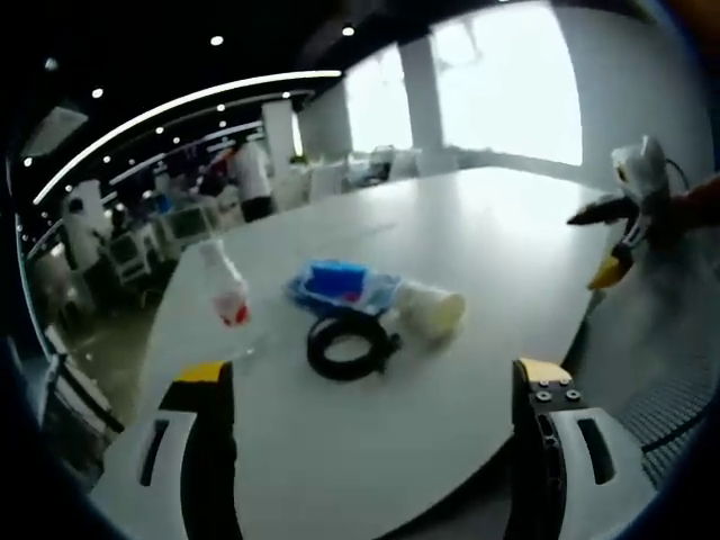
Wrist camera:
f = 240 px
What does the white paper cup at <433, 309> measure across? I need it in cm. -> 6.0
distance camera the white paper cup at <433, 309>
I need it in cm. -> 28.2
